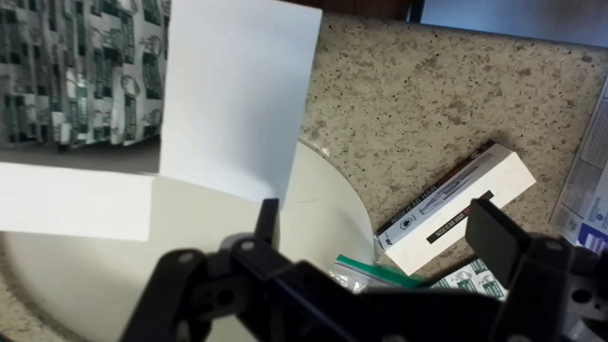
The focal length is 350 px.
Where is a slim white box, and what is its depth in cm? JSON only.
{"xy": [441, 219], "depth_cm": 34.2}
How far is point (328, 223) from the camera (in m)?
0.387
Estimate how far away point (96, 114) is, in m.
0.194
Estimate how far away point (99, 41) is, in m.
0.184
